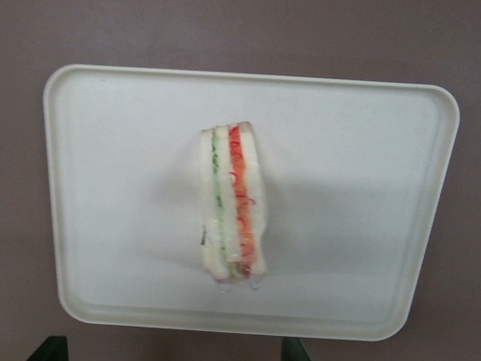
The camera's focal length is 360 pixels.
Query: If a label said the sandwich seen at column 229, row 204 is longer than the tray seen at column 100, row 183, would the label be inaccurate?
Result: yes
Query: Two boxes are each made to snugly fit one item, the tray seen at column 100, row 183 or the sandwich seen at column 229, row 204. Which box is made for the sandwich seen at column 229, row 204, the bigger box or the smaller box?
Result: the smaller box
